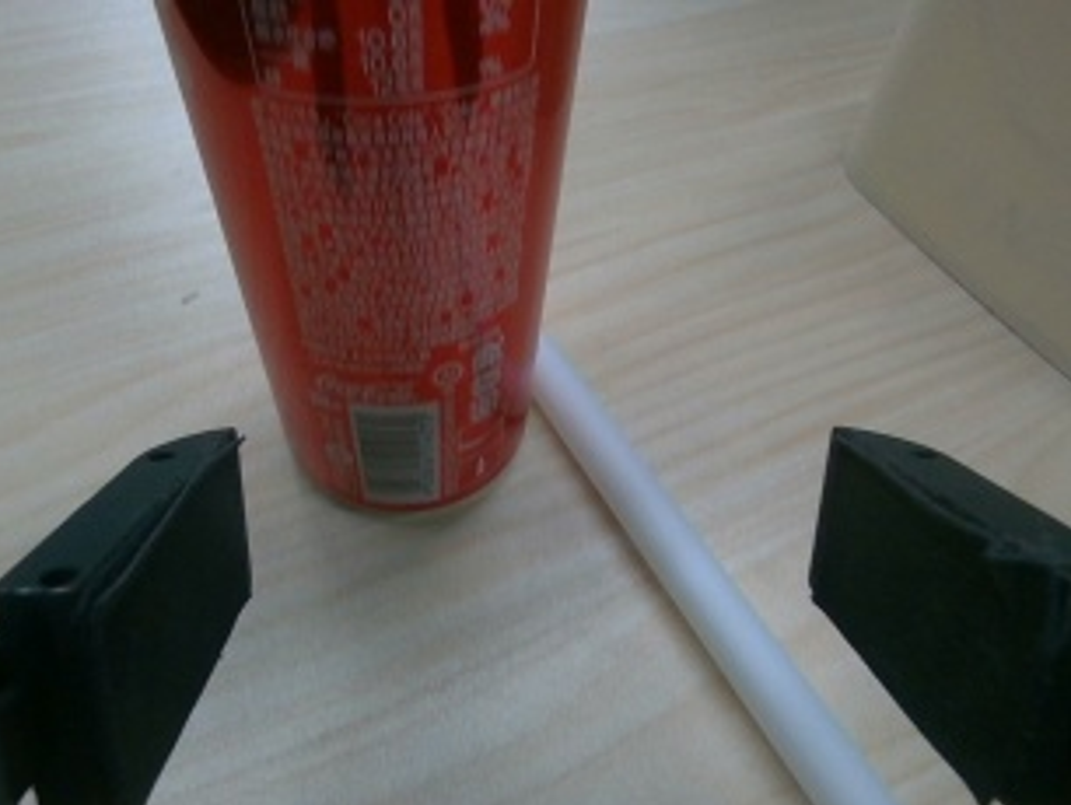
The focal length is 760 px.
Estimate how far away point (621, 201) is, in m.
0.23
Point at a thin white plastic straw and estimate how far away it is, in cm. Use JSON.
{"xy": [687, 596], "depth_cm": 15.2}
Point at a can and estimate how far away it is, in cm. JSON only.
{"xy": [383, 229], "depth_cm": 10.3}
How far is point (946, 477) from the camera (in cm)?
8.0
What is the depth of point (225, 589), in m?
0.09
